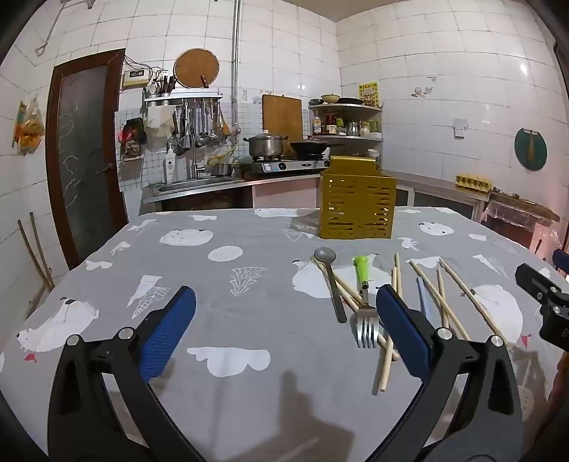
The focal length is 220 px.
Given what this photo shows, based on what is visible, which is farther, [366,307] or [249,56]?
[249,56]

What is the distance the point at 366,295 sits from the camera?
0.823 ft

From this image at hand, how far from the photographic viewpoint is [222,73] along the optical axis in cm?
141.1

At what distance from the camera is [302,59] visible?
1.764 meters

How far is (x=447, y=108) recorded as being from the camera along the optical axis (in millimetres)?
1295

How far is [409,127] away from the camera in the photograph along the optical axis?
1.674 metres

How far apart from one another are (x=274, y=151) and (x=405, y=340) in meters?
1.496

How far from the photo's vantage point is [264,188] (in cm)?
132.1

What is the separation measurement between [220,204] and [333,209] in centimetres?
94.0

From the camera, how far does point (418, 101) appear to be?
1503 millimetres

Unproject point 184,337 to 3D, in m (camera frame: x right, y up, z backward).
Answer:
(-0.104, -0.115, -0.191)

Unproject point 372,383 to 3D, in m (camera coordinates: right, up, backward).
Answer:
(0.074, -0.133, -0.140)

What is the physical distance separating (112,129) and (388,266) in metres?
1.731

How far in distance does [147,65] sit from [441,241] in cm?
192.2

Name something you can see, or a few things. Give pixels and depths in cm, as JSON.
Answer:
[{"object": "metal fork", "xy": [366, 327], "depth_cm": 19.9}, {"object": "grey spoon", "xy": [331, 281], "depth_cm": 28.8}]

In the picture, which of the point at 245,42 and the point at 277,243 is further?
the point at 245,42

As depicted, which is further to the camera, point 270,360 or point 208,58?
point 208,58

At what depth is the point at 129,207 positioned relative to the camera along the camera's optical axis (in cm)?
131.1
